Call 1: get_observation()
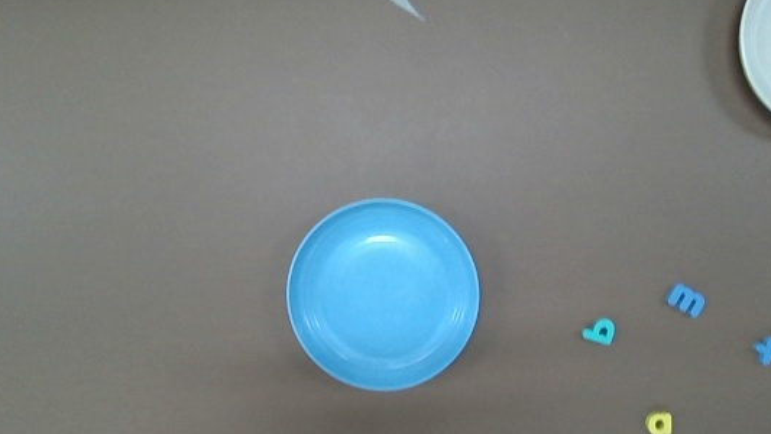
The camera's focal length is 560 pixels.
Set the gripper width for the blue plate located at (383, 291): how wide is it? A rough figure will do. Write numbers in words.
Twenty centimetres.
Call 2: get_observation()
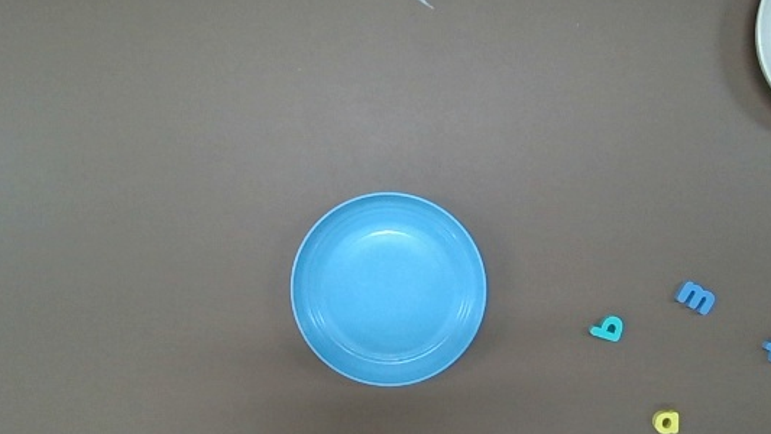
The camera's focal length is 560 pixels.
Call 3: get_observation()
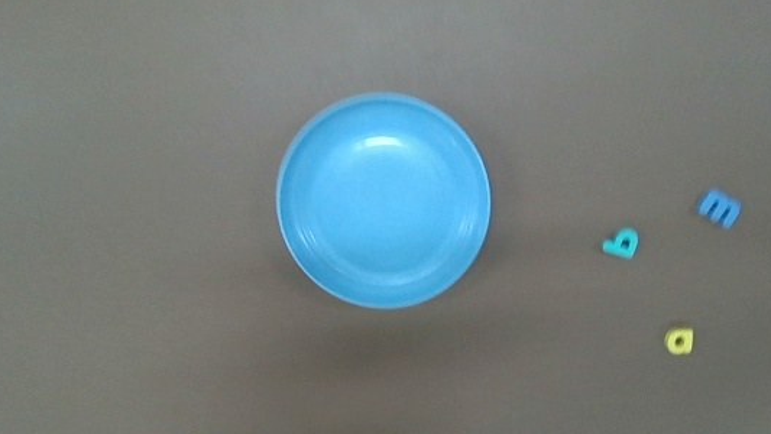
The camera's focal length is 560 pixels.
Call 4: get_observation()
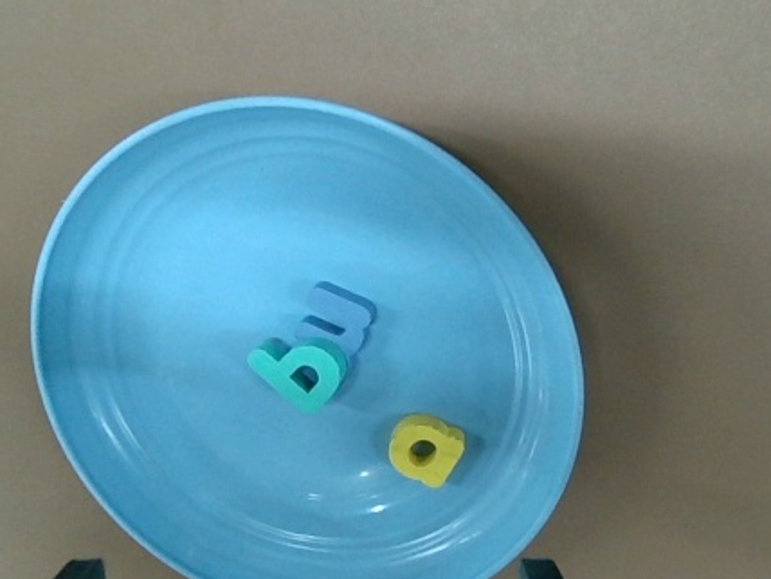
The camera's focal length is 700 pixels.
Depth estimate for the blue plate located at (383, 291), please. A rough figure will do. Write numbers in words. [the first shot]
Fifty-nine centimetres.
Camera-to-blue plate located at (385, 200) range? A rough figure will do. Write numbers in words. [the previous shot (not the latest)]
Fifty-four centimetres.
